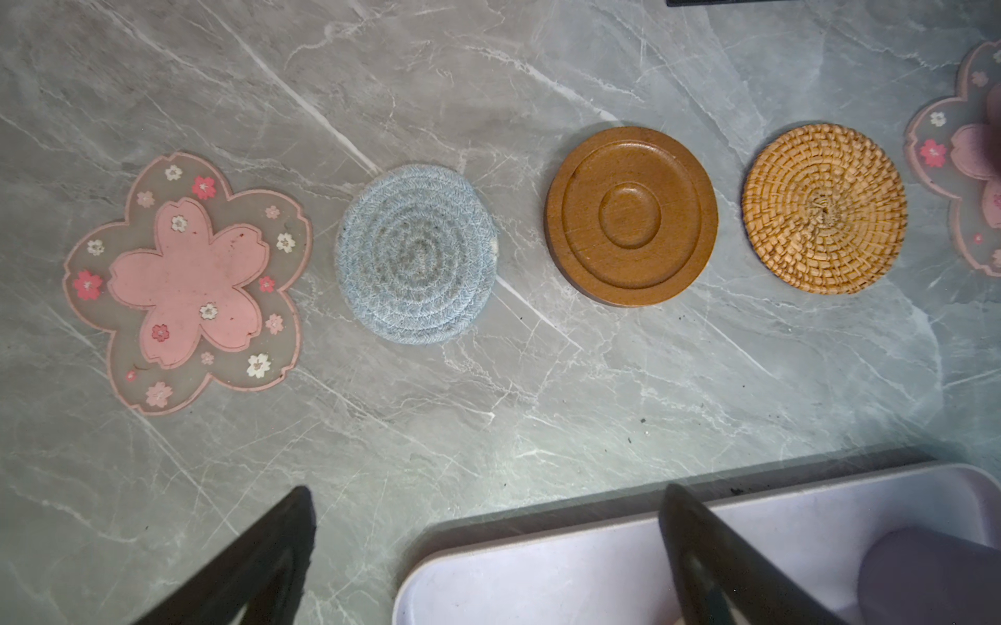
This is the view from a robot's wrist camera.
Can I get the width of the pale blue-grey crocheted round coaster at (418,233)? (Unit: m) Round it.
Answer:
0.10 m
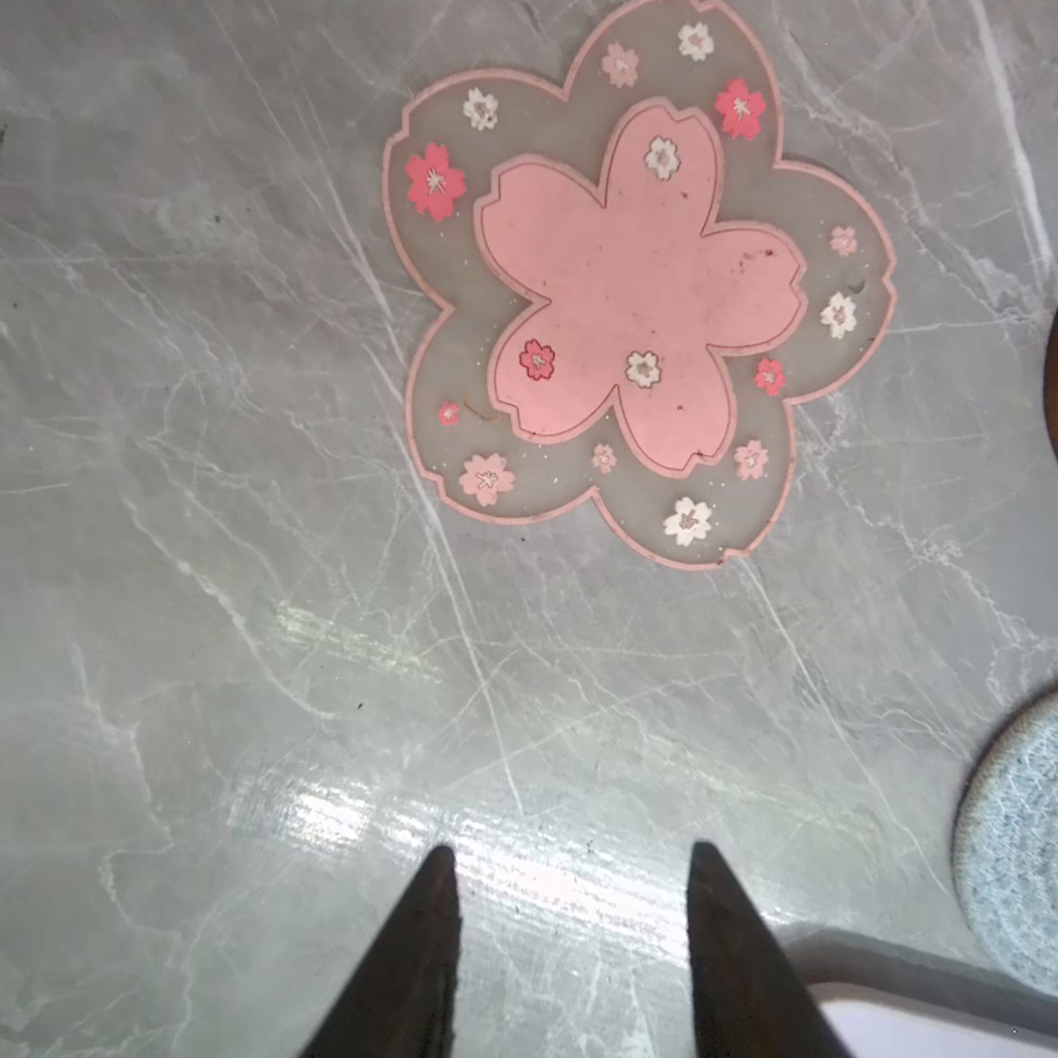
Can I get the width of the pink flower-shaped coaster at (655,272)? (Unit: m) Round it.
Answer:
0.15 m
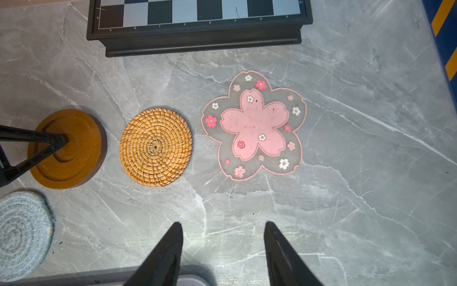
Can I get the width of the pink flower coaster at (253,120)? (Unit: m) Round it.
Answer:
0.15 m
